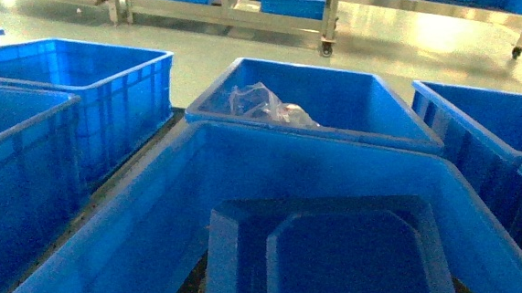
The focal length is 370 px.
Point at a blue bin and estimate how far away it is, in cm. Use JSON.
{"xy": [370, 116], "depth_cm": 83.2}
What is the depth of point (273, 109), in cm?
67.6
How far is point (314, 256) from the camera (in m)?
0.064
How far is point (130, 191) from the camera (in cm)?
29.4
